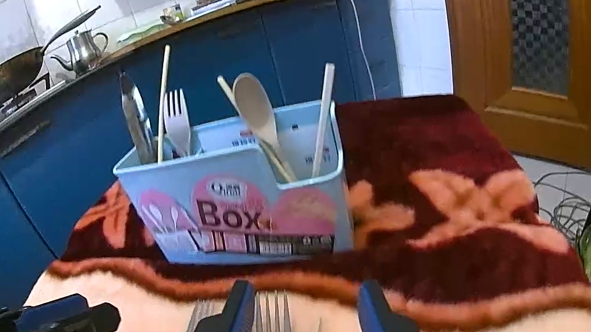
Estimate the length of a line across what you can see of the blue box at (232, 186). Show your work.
True span ≈ 12.6 cm
Edge pixels: (220, 121), (246, 263)
Span in the image = √((246 − 220)² + (263 − 121)²) = 144 px
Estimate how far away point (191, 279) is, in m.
0.28
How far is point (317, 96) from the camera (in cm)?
117.2
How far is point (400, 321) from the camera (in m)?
0.09
